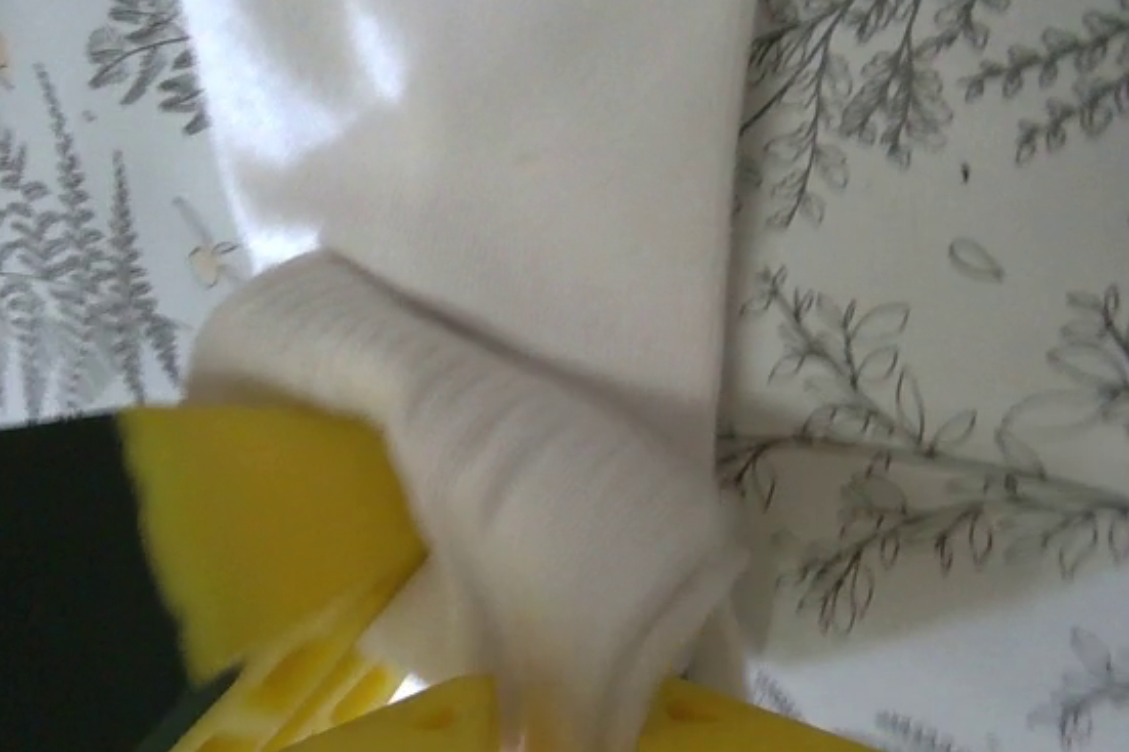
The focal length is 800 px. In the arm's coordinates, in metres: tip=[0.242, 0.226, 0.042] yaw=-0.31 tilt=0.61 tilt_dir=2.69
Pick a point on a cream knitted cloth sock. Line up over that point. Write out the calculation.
Cream knitted cloth sock: at (480, 105)
Where the gripper would land: (557, 711)
Gap right in the image: about -0.026 m
Gap up in the image: about 0.067 m
Image right, in the arm's axes = (cos(yaw), sin(yaw)) = (cos(-0.31), sin(-0.31)) = (0.952, -0.305)
Image up, in the arm's axes = (-sin(yaw), cos(yaw)) = (0.305, 0.952)
Move = gap right * image right + gap up * image up = -0.026 * (0.952, -0.305) + 0.067 * (0.305, 0.952) = (-0.004, 0.072) m
Goal = tip + move = (0.242, 0.226) + (-0.004, 0.072) = (0.238, 0.298) m
Length of the move = sqrt((-0.004)^2 + 0.072^2) = 0.072 m
Lined up to begin with (within 0.02 m)? 0.072 >= 0.02, so no
